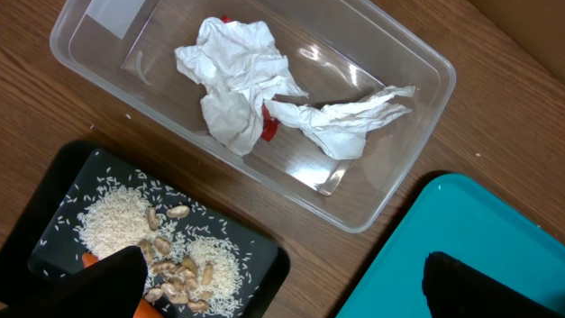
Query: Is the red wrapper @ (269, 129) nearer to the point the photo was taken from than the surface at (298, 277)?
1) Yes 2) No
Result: 1) Yes
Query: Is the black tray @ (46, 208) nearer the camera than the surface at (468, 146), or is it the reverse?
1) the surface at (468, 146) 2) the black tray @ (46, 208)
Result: 2) the black tray @ (46, 208)
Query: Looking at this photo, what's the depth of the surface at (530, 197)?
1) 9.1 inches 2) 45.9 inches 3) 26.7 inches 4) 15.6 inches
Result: 4) 15.6 inches
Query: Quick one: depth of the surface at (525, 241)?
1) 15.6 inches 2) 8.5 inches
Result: 1) 15.6 inches
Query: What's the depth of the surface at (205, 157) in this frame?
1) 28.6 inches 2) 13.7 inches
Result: 2) 13.7 inches
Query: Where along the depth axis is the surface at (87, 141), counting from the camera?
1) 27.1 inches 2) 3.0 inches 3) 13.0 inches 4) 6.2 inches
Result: 3) 13.0 inches
